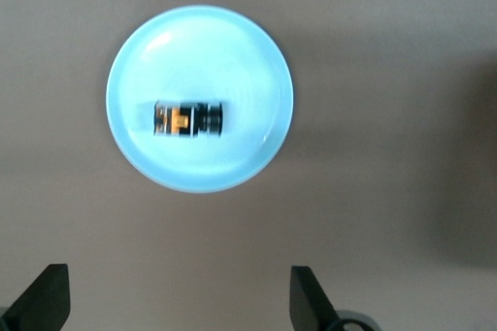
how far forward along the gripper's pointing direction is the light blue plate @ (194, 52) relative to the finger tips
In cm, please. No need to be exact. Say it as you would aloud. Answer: Twenty-two centimetres
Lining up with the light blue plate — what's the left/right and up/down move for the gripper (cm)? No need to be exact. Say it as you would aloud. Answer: Right zero centimetres and up thirteen centimetres
